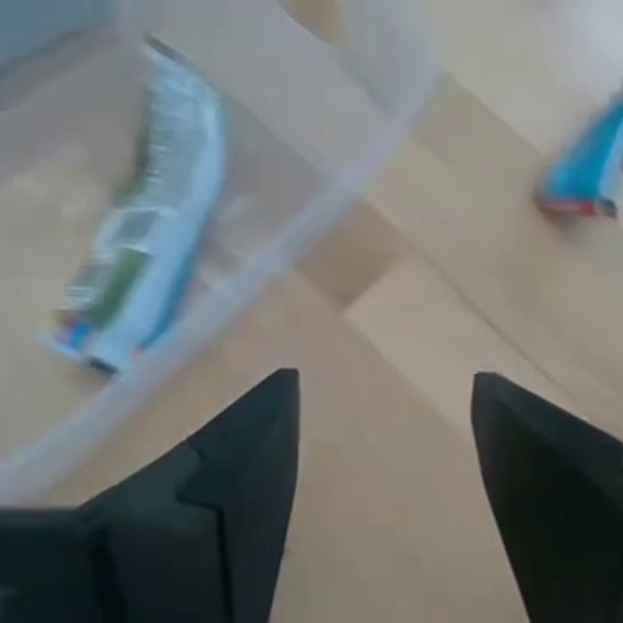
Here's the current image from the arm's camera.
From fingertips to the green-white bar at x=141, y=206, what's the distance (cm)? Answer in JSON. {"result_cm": 12.1}
